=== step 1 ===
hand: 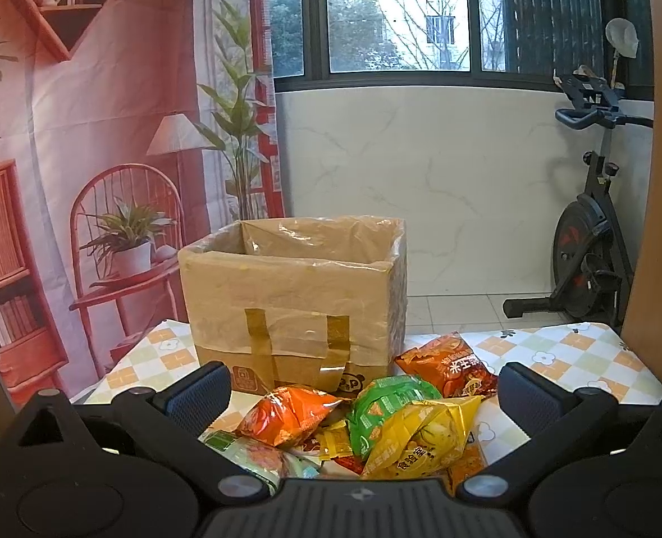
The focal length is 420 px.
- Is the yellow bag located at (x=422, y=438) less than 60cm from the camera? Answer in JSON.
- {"value": true}
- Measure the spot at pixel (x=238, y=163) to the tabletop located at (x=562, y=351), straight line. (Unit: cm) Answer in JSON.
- {"value_cm": 122.2}
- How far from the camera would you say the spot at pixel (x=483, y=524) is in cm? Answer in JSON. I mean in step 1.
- {"value_cm": 4.6}
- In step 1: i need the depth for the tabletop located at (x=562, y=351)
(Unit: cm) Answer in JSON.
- {"value_cm": 62.5}
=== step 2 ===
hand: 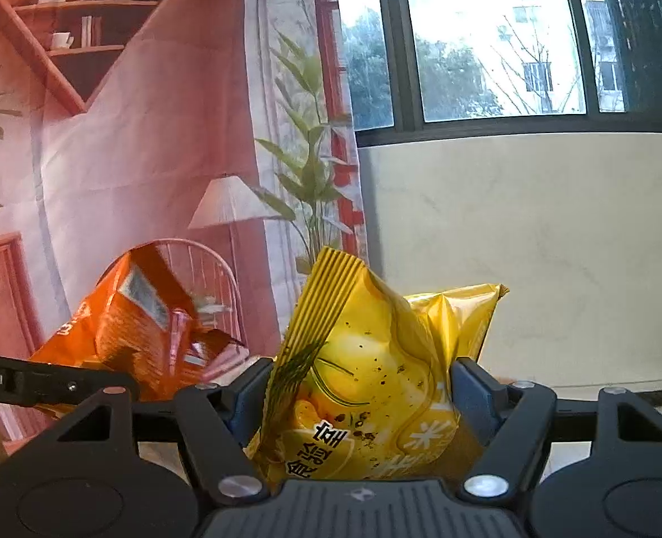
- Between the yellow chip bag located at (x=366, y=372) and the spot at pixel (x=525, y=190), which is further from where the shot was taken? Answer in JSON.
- {"value": "spot at pixel (x=525, y=190)"}
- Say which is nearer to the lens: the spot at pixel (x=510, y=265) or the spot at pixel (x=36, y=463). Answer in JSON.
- {"value": "spot at pixel (x=36, y=463)"}
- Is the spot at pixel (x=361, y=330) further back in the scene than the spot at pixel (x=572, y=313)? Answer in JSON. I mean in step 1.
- {"value": false}
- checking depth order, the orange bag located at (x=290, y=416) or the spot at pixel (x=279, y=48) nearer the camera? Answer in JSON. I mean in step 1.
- {"value": "orange bag located at (x=290, y=416)"}
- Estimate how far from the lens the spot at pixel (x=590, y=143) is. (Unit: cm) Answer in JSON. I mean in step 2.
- {"value_cm": 119.4}
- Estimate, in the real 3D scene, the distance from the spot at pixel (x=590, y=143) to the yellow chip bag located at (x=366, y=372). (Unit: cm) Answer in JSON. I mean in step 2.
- {"value_cm": 146.1}
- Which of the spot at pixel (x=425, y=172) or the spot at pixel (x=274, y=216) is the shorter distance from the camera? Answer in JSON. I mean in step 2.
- {"value": "spot at pixel (x=274, y=216)"}
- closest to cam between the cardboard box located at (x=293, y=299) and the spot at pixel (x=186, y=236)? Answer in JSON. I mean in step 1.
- {"value": "cardboard box located at (x=293, y=299)"}
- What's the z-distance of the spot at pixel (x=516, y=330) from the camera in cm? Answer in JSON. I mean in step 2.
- {"value_cm": 144.6}
